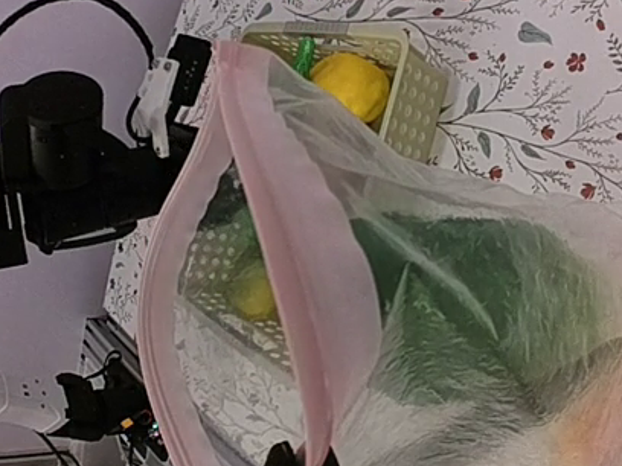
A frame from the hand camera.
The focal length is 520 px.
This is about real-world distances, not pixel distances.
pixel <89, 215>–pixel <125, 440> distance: 21.2 inches.
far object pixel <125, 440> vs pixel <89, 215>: Pixel <125, 440>.
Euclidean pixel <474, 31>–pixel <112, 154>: 12.4 inches.
